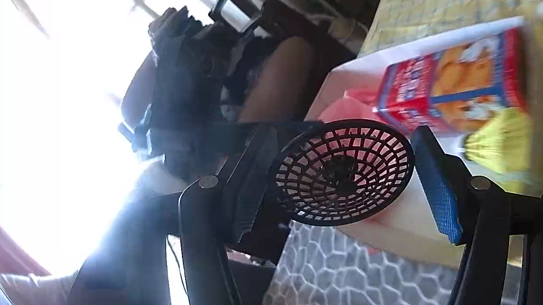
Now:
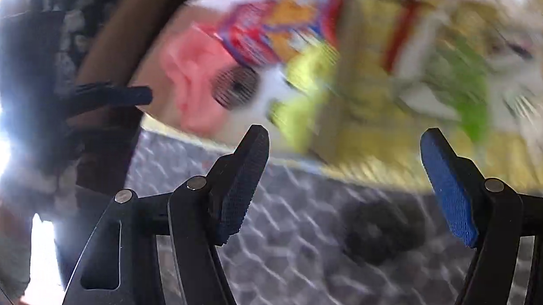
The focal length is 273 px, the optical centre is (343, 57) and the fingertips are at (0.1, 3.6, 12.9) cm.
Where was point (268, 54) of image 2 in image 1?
[440, 124]
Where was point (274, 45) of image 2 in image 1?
[446, 116]
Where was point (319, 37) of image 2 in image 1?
[502, 102]
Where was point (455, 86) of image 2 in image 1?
out of view
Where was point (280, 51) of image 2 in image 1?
[454, 122]
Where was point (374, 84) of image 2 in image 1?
out of view
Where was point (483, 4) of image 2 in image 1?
out of view
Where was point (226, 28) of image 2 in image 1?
[384, 98]
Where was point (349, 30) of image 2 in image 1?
[535, 83]
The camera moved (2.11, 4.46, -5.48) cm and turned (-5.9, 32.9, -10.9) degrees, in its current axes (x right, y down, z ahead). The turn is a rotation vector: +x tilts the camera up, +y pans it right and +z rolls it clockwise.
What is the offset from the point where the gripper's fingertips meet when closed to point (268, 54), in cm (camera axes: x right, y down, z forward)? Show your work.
Match in image 1: (440, 124)
Lens distortion: too large to triangulate
Estimated depth ~ 31.5 cm
Right of the camera ~ -8.9 cm
Down from the camera ~ -0.4 cm
Offset = (right, down, depth) - fingertips = (-8.9, -0.4, 31.5) - (0.1, 3.6, 12.9) = (-9.0, -4.0, 18.6) cm
Is that point where the fingertips would close? no
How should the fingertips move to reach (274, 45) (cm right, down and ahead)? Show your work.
Match in image 1: (446, 116)
Lens distortion: too large to triangulate
Estimated depth ~ 29.9 cm
Right of the camera = (x - centre x) * depth / focal length = (274 - 343) * 29.9 / 273 = -7.6 cm
Down from the camera = (y - centre y) * depth / focal length = (45 - 57) * 29.9 / 273 = -1.3 cm
Offset = (right, down, depth) - fingertips = (-7.6, -1.3, 29.9) - (0.1, 3.6, 12.9) = (-7.7, -4.9, 17.0) cm
Is that point where the fingertips would close? no
